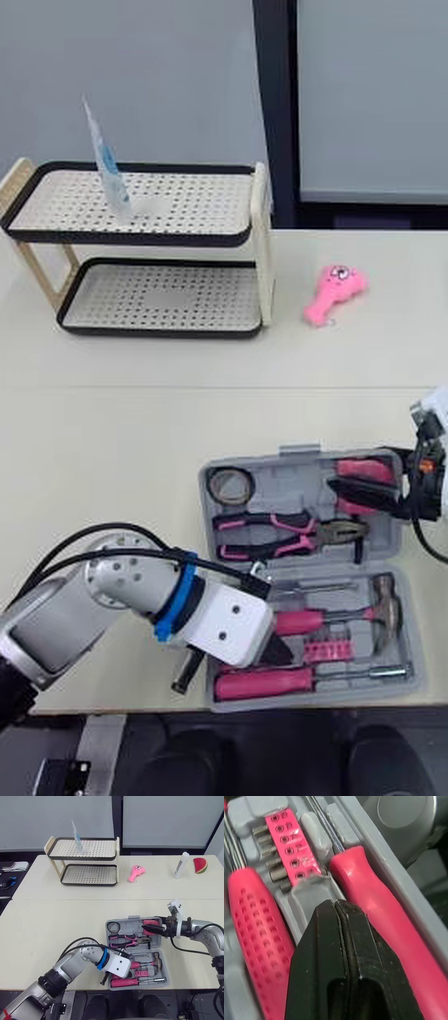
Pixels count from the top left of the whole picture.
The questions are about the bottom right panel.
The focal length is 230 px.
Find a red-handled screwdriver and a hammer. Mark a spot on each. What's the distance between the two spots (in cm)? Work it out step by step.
Red-handled screwdriver: pixel (390, 920), depth ≈ 9.5 cm
Hammer: pixel (253, 920), depth ≈ 9.7 cm
Offset across the image ≈ 5.7 cm
Depth offset = 9.7 − 9.5 = 0.2 cm
Distance = √(offset across the image² + depth offset²) = √(5.7² + 0.2²) = 5.7 cm
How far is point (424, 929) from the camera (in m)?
0.098
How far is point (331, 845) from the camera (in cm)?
11.4
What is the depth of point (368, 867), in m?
0.109
